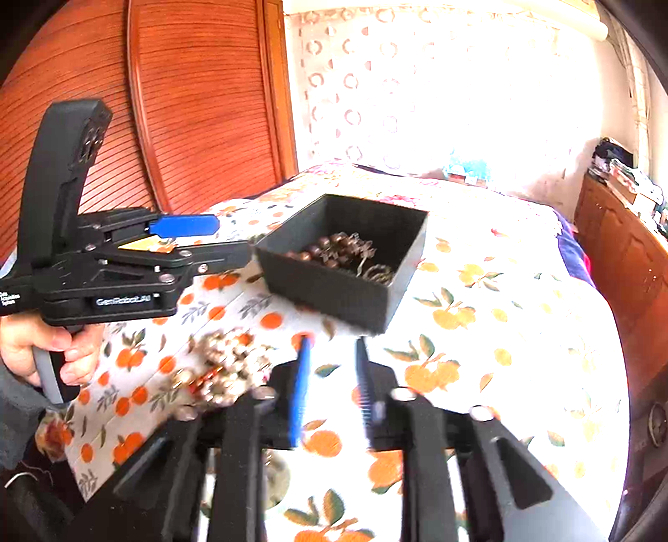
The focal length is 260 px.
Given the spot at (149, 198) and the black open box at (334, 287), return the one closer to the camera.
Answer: The black open box at (334, 287) sits closer.
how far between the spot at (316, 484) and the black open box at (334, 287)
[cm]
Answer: I get 14 centimetres.
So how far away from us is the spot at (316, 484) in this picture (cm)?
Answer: The depth is 12 centimetres.
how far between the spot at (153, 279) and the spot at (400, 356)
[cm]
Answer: Looks like 17 centimetres.
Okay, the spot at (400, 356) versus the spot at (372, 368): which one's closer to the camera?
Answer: Closer: the spot at (372, 368)
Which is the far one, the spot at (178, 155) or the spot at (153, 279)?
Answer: That would be the spot at (178, 155).
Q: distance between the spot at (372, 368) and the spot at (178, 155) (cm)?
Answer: About 103 centimetres.
